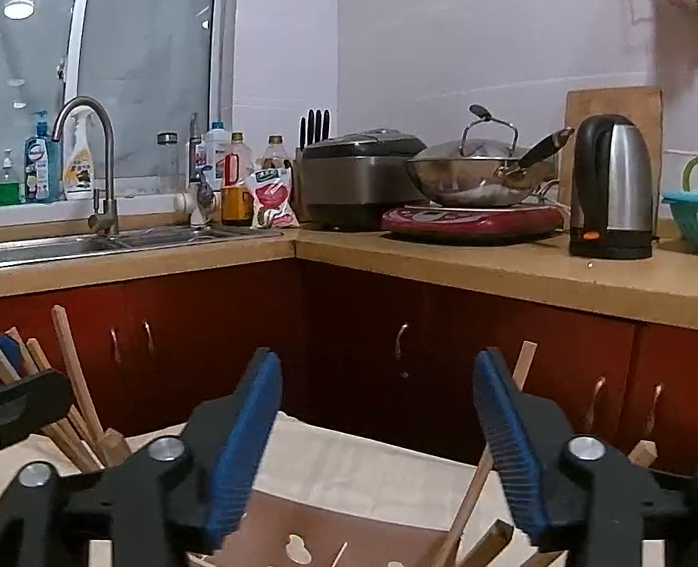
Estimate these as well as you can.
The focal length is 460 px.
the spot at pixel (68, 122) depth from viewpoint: 118.5 cm.
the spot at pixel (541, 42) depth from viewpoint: 104.0 cm.
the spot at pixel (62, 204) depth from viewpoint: 115.0 cm.
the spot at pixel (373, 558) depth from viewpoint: 22.0 cm.
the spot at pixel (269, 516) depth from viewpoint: 23.9 cm.
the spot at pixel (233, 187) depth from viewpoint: 130.0 cm.
